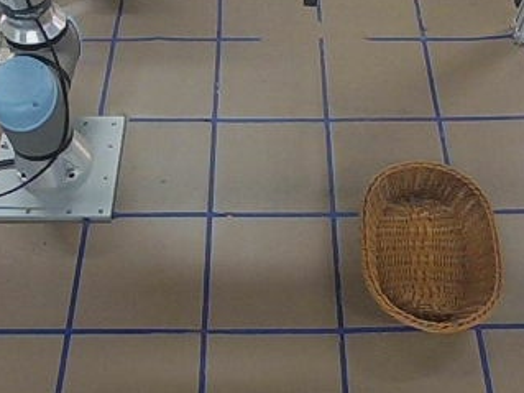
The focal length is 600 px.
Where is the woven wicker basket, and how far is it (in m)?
(431, 231), 1.141 m
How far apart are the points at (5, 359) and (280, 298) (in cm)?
48.8
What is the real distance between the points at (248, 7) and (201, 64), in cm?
22.0
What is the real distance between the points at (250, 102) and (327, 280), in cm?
45.9
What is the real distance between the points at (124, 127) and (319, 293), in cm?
55.8
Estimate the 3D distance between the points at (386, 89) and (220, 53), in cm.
39.1
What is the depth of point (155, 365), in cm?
103.3
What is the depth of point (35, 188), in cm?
118.0
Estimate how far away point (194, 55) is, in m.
1.399
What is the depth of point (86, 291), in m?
1.105
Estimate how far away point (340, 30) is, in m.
1.443
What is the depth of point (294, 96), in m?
1.340
